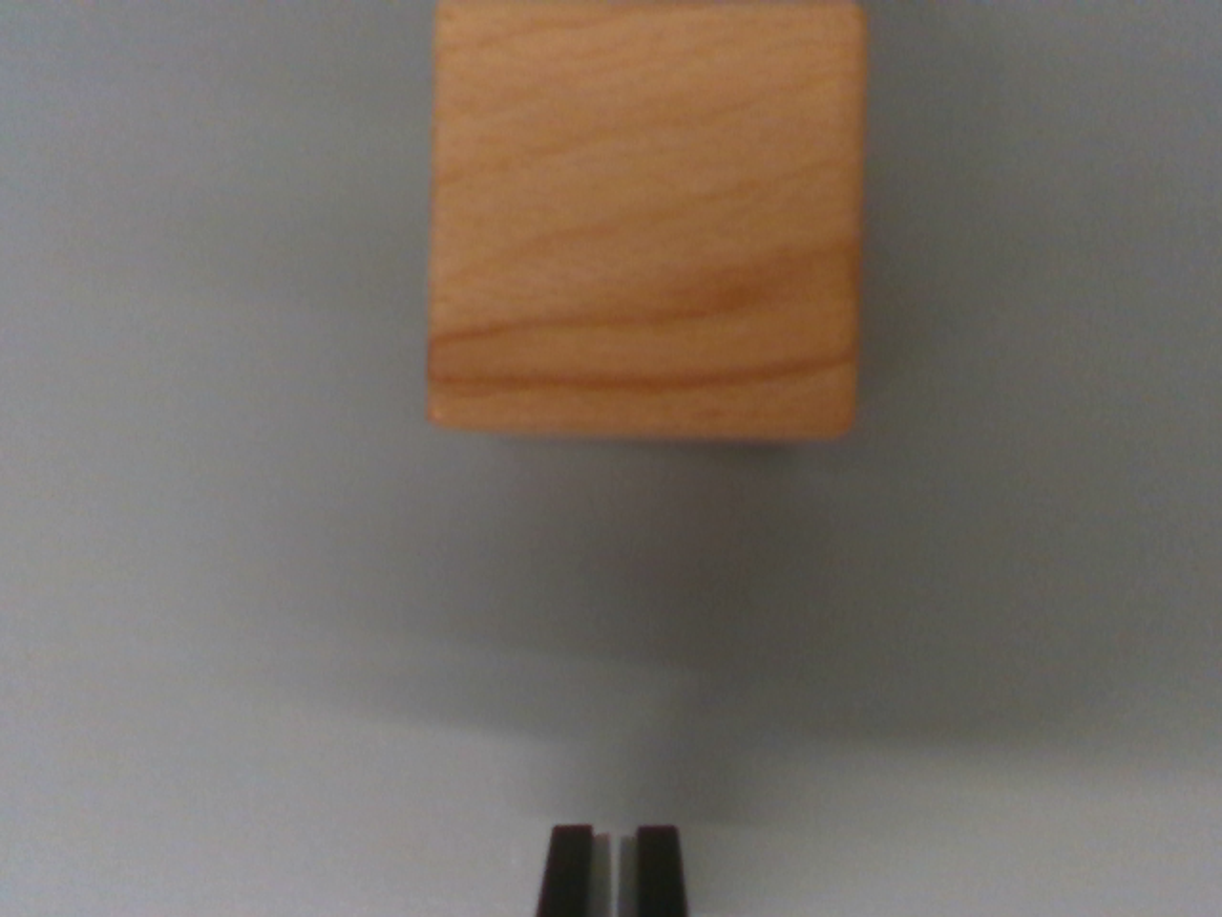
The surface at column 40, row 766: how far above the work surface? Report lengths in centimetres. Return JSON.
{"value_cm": 0.0}
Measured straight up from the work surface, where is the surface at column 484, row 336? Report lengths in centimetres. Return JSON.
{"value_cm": 4.2}
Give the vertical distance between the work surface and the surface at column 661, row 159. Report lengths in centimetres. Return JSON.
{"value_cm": 4.3}
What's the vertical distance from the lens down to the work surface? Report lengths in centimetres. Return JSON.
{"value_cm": 16.1}
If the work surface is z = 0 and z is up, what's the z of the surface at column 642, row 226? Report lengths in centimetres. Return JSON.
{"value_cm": 4.3}
